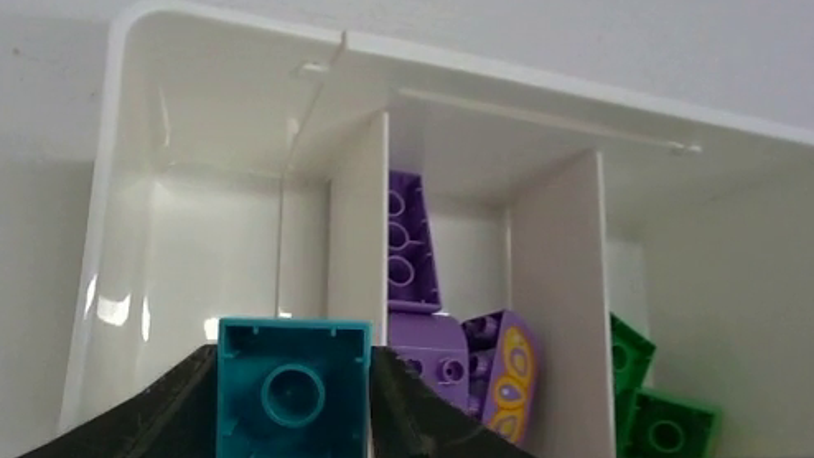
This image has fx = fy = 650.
1. Looking at the image, is the small green brick at [673, 429] situated on the gripper's left or right? Format: JSON
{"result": "right"}
2. how far in front of the tool tip is the small green brick at [673, 429], along the approach
In centimeters, please. Format: JSON
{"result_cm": 4.1}
3. Report fingertip-to-smaller cyan brick at [290, 374] range. In centimeters, please. Format: JSON
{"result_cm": 1.1}
